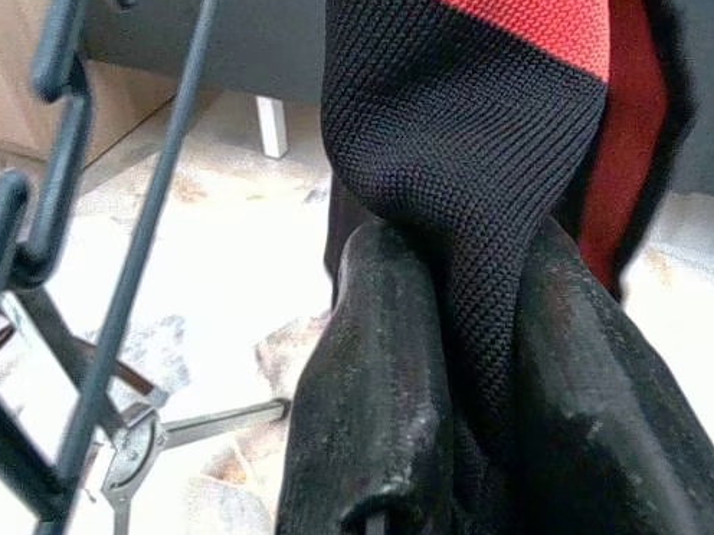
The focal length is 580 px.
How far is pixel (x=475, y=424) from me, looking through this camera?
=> about 6.5 cm
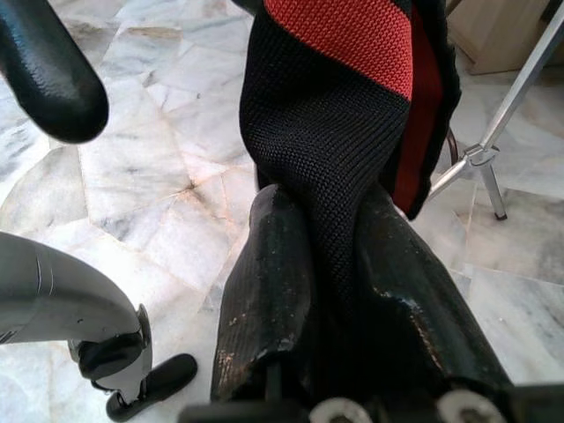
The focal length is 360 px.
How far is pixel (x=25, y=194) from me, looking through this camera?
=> about 107.9 cm
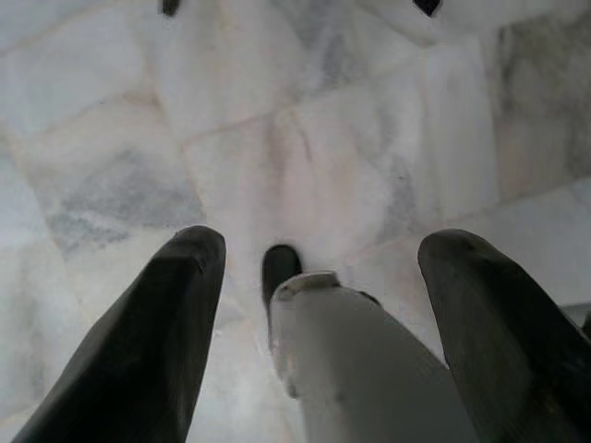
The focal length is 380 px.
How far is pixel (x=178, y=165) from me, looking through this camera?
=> about 63.8 cm
